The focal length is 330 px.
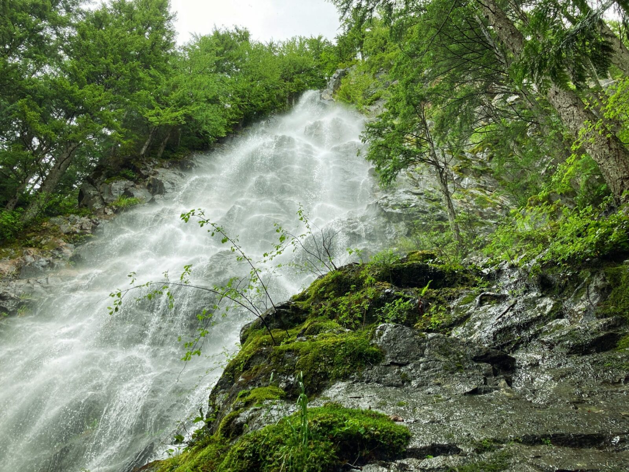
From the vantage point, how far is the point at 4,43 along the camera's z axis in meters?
16.3

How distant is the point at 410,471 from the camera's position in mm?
1677

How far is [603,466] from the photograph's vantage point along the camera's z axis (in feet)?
4.97

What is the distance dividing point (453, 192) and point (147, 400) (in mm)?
11673

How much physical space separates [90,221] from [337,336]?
1671 centimetres

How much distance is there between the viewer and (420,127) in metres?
10.3

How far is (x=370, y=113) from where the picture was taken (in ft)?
78.2

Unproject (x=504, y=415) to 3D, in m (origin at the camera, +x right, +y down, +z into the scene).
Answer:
(1.26, 1.18, 2.16)

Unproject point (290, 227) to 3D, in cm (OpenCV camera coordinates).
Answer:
(-114, -42, 1532)

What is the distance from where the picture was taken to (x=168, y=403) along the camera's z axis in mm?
7480

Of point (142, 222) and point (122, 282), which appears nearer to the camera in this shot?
point (122, 282)

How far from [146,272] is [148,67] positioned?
15432 millimetres

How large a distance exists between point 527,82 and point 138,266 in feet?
46.3

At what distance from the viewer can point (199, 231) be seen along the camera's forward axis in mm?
15789

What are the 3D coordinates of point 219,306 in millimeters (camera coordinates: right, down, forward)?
(-3104, 2329, 10711)

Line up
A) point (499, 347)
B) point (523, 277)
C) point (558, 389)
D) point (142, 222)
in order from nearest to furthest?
point (558, 389), point (499, 347), point (523, 277), point (142, 222)

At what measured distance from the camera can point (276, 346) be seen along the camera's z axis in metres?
4.19

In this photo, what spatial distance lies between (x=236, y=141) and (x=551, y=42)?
79.5 ft

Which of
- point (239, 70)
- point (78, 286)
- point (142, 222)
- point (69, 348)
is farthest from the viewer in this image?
point (239, 70)

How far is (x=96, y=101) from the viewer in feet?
52.5

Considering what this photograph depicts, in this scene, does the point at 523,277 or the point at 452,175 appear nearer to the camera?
the point at 523,277

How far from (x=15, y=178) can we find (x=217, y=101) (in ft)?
41.6

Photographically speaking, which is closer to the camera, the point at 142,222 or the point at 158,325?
the point at 158,325
